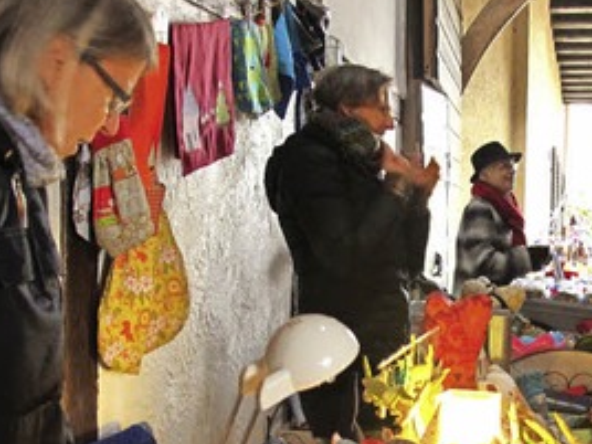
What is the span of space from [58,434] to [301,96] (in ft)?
9.30

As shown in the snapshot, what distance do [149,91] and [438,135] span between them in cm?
459

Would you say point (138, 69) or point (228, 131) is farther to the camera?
point (228, 131)

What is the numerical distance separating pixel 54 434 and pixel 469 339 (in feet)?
3.95

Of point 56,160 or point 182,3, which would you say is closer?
point 56,160

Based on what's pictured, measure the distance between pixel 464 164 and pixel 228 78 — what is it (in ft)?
21.4

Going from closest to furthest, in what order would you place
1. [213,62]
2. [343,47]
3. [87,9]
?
[87,9]
[213,62]
[343,47]

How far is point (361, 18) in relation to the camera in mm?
5058

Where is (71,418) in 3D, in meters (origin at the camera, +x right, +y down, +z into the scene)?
(-0.45, 0.40, 2.12)

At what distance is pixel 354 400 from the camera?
3.02 meters

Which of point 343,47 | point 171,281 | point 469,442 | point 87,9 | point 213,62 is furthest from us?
point 343,47

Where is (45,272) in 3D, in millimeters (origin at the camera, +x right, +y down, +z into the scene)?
(-317, 66, 1332)

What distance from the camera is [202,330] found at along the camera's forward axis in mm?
2998

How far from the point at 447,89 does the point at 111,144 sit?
5080mm

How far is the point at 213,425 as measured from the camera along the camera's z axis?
3.16 meters

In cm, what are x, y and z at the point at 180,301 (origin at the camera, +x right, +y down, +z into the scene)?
(-27, 19, 238)

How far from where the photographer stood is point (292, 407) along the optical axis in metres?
3.91

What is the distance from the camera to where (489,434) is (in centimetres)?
202

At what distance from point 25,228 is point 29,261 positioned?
44mm

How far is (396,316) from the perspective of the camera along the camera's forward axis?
312cm

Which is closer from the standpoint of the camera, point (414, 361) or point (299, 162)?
point (414, 361)

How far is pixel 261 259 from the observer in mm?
3694

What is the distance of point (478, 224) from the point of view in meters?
5.07
